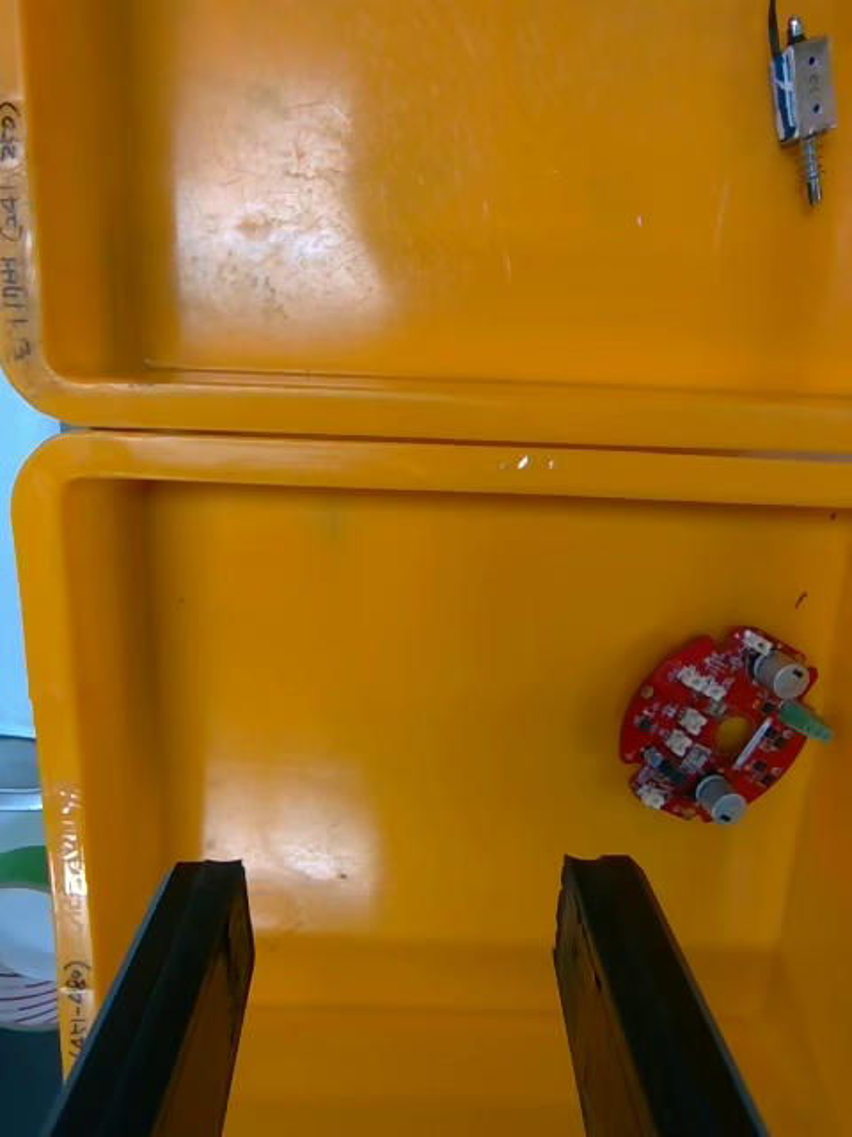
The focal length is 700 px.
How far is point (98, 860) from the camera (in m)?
0.27
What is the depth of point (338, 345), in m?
0.28
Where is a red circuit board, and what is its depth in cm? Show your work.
Position in the image: (682, 723)
Endpoints: (672, 812), (762, 633)
Apparent span = √((762 - 672)² + (812 - 633)²) = 200 px
Real span ≈ 9.1 cm
Distance = focal length × real span / apparent span = 700 × 9.1 / 200 = 31.9 cm
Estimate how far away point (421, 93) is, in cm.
25.7
